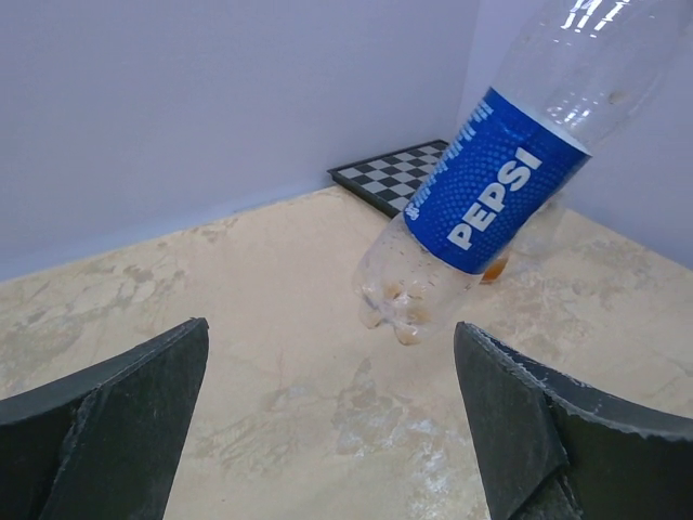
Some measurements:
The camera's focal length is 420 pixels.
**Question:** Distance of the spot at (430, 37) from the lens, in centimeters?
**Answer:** 79.8 cm

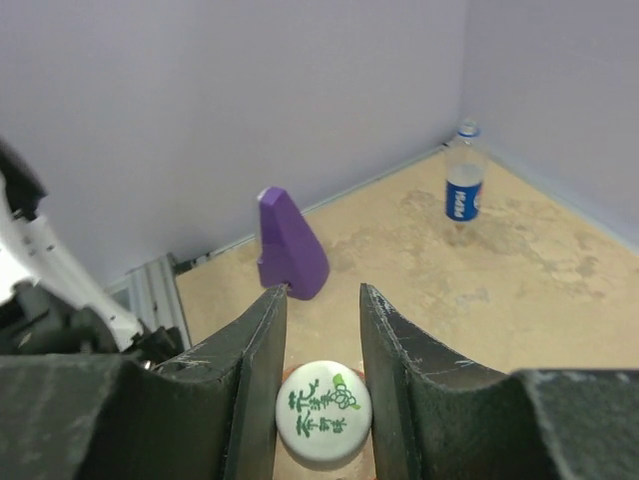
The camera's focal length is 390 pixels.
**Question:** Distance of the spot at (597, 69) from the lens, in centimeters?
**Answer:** 59.5 cm

